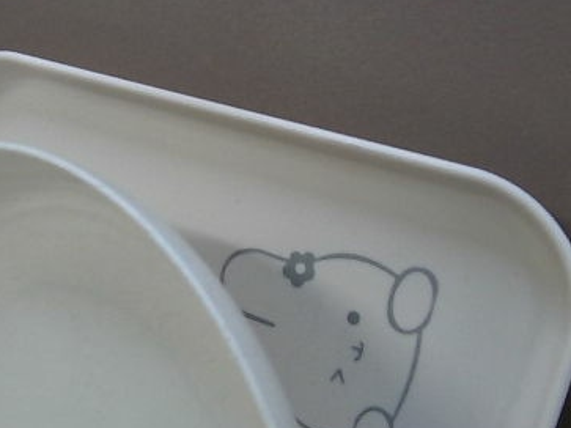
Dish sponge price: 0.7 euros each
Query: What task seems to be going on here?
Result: Placing or picking up dishware
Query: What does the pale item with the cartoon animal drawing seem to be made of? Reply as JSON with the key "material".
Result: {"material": "plastic"}
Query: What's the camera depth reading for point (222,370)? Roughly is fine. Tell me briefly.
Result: 7 inches, roughly.
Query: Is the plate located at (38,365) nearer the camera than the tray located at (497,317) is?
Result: nope
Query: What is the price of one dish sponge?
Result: 0.7 euros
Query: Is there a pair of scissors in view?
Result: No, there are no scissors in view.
